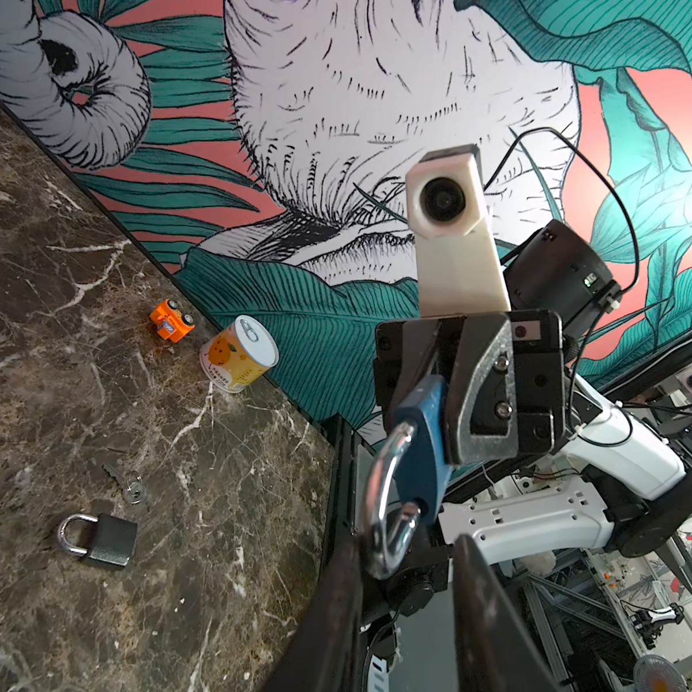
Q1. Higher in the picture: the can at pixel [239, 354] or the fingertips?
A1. the can at pixel [239, 354]

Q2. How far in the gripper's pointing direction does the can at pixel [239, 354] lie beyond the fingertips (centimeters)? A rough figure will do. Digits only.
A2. 36

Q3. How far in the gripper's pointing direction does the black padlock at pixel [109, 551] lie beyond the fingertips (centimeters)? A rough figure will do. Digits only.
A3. 13

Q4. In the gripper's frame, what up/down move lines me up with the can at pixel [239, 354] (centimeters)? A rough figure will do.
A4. down: 15

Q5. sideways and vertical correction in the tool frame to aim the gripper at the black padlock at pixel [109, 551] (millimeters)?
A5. left: 210 / down: 170

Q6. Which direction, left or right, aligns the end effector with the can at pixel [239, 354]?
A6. left

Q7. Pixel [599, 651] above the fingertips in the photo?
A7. no

